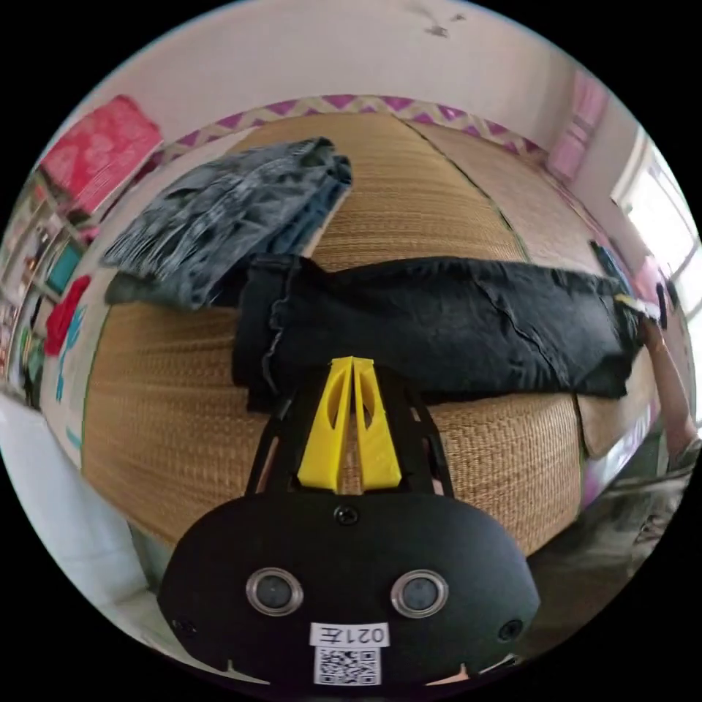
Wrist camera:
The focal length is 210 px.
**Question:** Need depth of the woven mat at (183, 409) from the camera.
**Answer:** The estimated depth of the woven mat at (183, 409) from the camera is 25 cm.

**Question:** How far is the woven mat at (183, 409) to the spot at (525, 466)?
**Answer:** The actual distance between the woven mat at (183, 409) and the spot at (525, 466) is close to 53 cm.

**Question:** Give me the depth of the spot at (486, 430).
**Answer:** Seen from the camera, the spot at (486, 430) lies at a depth of 24 cm.

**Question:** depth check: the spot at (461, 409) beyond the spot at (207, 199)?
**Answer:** Yes

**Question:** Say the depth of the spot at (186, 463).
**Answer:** The distance between the lens and the spot at (186, 463) is 22 cm.

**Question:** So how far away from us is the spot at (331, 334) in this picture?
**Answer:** The scene depth at the spot at (331, 334) is 27 cm.

